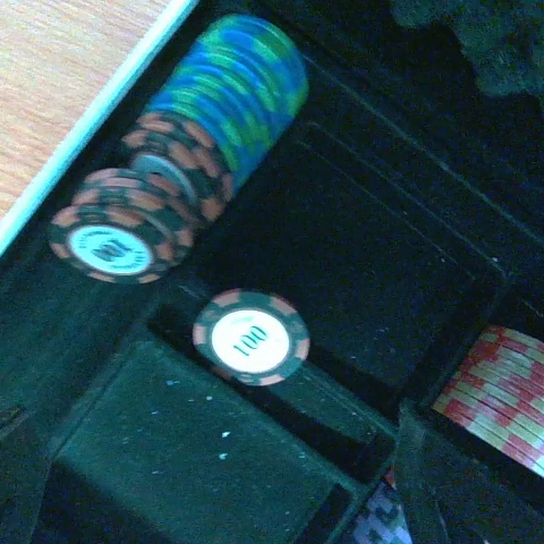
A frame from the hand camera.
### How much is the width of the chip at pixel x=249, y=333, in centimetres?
roughly 3.9 cm

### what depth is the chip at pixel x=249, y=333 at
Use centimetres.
roughly 15.5 cm

